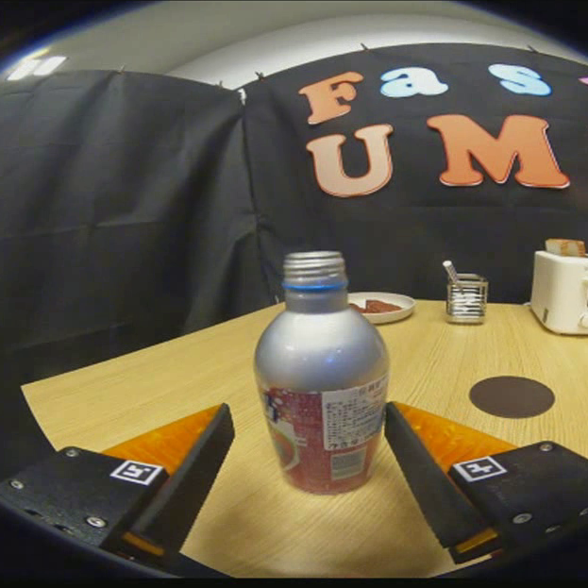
> Is the bottle at x=322, y=349's width bigger than 9 cm? Format: JSON
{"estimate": false}
